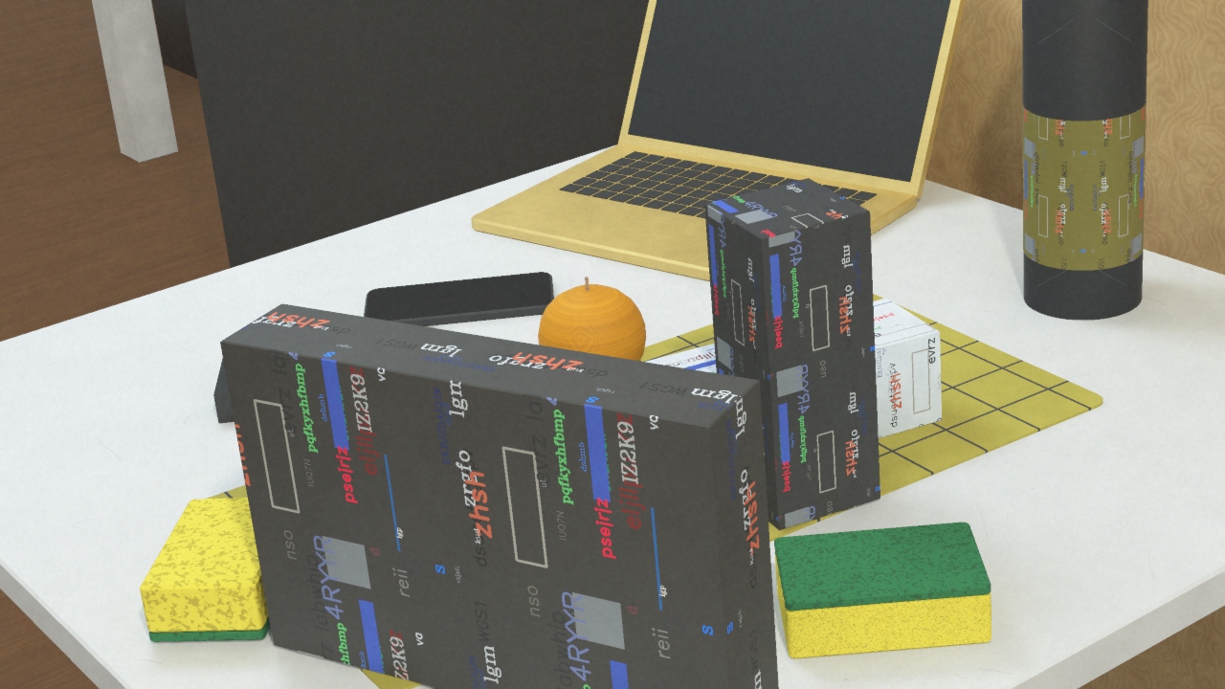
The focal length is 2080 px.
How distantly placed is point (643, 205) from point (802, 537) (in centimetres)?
64.8

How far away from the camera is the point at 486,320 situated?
1.639 metres

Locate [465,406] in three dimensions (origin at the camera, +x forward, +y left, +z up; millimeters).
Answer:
(1068, 75, -32)

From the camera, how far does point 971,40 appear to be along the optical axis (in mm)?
1832

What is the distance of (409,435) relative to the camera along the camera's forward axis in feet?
3.597

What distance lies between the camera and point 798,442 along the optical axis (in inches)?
50.21

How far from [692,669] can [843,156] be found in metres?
0.845

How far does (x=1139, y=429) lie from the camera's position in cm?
138.0

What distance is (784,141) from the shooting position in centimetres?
186.0

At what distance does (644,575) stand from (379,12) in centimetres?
160.0

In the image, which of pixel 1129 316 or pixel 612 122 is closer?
pixel 1129 316

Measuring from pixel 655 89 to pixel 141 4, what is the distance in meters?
2.412

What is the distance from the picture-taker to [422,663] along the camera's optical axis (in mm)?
1162

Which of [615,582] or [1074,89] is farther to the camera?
[1074,89]

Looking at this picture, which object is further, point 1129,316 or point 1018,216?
point 1018,216

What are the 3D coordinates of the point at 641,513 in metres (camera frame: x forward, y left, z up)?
(1.037, -0.015, -0.084)

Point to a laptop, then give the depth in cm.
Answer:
(750, 123), 188.3 cm

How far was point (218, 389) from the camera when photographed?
1.507 meters
